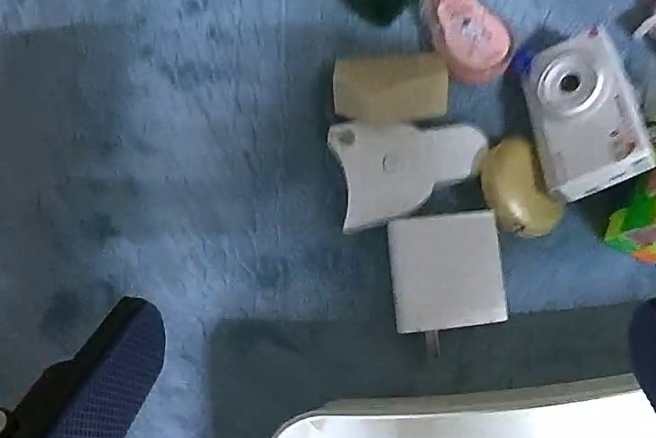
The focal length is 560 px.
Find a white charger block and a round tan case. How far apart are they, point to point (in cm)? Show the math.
White charger block: at (448, 274), depth: about 24.8 cm
Round tan case: at (521, 189), depth: about 25.9 cm
Offset in the image plane: about 5.2 cm
Depth offset = 25.9 - 24.8 = 1.1 cm
Distance = sqrt(offset in the image plane^2 + depth offset^2) = sqrt(5.2^2 + 1.1^2) = 5.3 cm
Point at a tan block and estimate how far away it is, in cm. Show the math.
Position in the image: (390, 89)
Edges: (332, 93), (450, 84)
Apparent size = sqrt((450 - 332)^2 + (93 - 84)^2) = 118 px
Actual size: about 5.7 cm
Depth = focal length * actual size / apparent size = 560 * 5.7 / 118 = 27.1 cm
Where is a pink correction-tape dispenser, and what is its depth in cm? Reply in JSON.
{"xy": [471, 33], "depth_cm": 28.5}
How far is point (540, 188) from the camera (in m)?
0.261
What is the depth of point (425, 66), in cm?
26.6
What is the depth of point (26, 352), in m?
0.220
